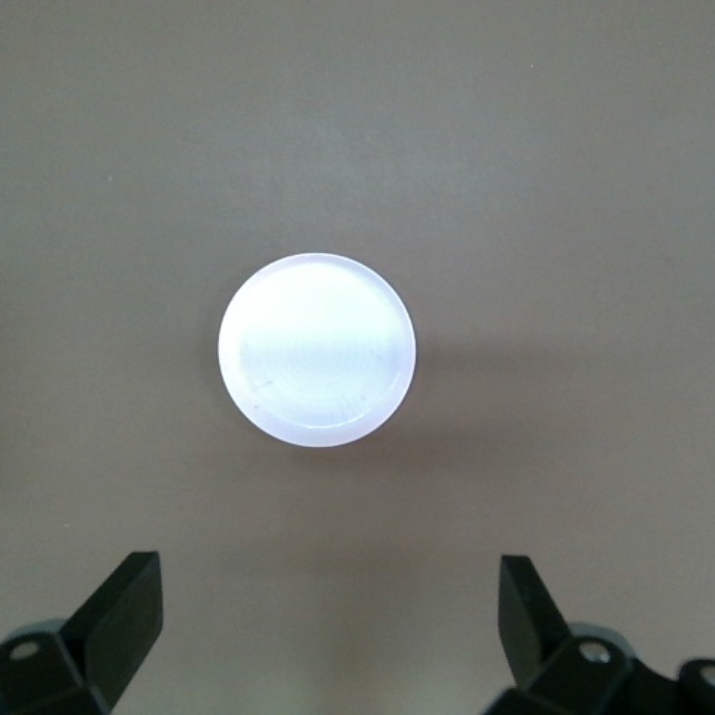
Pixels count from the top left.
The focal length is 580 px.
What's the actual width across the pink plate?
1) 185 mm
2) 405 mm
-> 1
